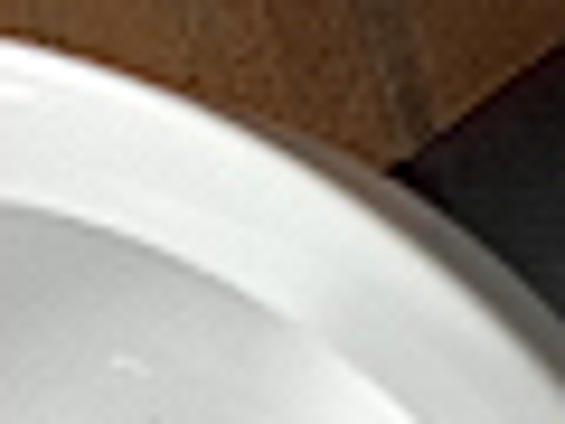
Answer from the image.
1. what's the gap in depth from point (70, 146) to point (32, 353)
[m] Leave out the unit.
0.047
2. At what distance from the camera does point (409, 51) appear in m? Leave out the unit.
0.930
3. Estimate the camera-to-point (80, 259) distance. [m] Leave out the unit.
0.165
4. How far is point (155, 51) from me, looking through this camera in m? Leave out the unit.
1.232
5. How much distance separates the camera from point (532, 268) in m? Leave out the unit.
0.552
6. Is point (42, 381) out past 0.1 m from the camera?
Yes.
